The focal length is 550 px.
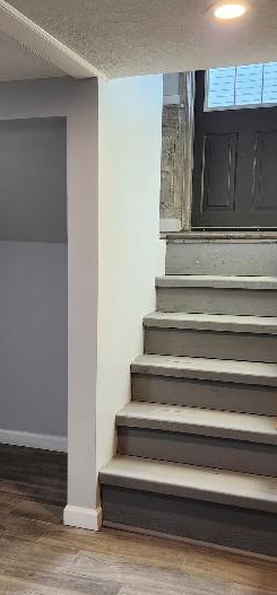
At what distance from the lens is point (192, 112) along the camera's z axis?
4.61 meters

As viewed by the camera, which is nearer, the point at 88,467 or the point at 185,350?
the point at 88,467

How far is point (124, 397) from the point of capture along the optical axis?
2918 mm

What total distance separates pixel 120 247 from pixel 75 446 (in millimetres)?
993

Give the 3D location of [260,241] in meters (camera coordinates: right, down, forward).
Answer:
(0.78, -0.36, 3.55)

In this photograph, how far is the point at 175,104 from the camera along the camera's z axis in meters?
4.53

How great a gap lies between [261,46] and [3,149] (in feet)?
4.62

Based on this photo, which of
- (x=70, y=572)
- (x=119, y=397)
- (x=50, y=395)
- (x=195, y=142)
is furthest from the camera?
(x=195, y=142)

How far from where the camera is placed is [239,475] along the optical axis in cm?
257

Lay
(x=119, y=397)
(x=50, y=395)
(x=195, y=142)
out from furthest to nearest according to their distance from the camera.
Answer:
(x=195, y=142)
(x=50, y=395)
(x=119, y=397)

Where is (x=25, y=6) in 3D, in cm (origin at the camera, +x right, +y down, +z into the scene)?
(-35, -90, 170)

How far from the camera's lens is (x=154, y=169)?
3338mm

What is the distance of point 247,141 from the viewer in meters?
4.51

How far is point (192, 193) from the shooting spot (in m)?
4.67

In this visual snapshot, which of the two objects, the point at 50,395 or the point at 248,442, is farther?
the point at 50,395

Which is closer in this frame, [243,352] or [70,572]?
[70,572]

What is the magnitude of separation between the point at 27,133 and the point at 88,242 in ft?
2.32

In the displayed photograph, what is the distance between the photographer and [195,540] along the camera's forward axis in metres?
2.49

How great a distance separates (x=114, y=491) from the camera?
2.58 m

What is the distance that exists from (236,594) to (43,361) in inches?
73.3

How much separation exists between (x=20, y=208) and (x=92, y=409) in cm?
132

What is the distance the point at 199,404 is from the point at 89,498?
0.74 metres

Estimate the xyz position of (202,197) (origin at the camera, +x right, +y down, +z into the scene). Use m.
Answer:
(0.54, -0.85, 4.65)
